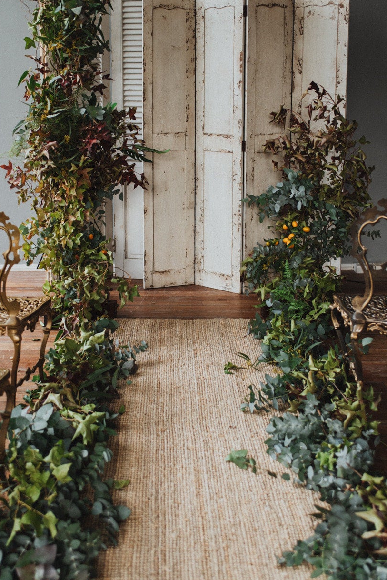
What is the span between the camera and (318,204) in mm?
4287

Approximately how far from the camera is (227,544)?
2261 millimetres

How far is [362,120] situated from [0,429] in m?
4.11

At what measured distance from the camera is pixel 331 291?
4.19 metres

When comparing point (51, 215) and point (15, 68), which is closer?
point (51, 215)

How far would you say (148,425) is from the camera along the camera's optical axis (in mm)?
3039

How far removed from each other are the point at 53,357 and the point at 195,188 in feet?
7.18

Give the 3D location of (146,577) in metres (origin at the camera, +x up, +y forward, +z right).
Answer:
(-0.93, 2.10, -0.15)

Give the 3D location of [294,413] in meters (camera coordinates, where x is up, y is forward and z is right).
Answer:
(-0.59, 3.09, 0.49)

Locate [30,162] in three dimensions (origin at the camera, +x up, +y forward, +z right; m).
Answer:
(0.71, 3.55, -0.91)

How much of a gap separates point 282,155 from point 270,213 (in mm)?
454

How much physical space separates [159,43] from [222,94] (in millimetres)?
596

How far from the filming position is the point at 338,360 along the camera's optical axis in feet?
10.7

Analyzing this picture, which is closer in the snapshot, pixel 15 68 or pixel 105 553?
pixel 105 553

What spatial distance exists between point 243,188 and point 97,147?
4.86ft

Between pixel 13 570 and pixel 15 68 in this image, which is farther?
pixel 15 68

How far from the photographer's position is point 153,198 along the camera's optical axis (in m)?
4.91

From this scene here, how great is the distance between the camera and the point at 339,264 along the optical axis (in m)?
4.88

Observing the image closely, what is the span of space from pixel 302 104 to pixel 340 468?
3.06m

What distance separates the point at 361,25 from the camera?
5.17m

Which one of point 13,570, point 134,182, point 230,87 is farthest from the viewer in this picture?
point 230,87

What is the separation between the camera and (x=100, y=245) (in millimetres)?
3864

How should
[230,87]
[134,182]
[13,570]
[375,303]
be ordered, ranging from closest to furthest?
1. [13,570]
2. [375,303]
3. [134,182]
4. [230,87]
